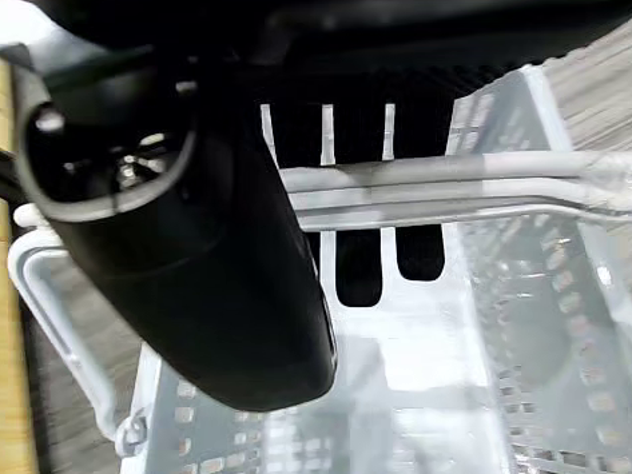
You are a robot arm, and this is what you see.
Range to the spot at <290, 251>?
0.074m.
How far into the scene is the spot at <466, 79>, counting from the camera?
0.068m.
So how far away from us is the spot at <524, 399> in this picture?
0.314m.
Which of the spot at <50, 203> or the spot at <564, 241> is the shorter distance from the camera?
The spot at <50, 203>.
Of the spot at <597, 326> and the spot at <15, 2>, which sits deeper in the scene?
The spot at <597, 326>.
